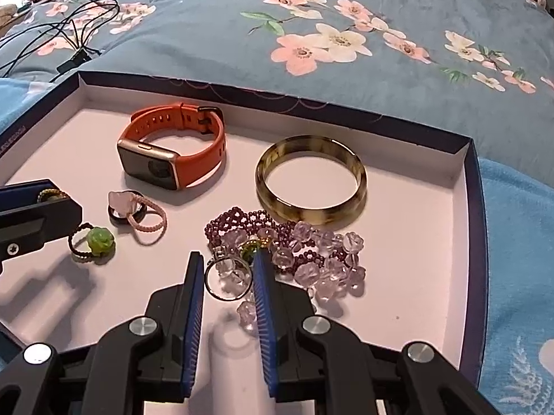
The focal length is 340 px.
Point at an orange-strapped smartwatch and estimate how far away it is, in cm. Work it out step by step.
Location: (163, 167)
Edge pixels: (118, 152), (224, 142)
Size in pixels = √((224 − 118)² + (152 − 142)²) = 106 px
Real size ≈ 6.3 cm
Distance = focal length × real size / size in pixels = 340 × 6.3 / 106 = 20.2 cm
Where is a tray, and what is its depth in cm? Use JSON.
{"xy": [421, 223], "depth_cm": 16.2}
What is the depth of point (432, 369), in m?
0.058
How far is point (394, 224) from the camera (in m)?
0.164
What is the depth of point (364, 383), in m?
0.058
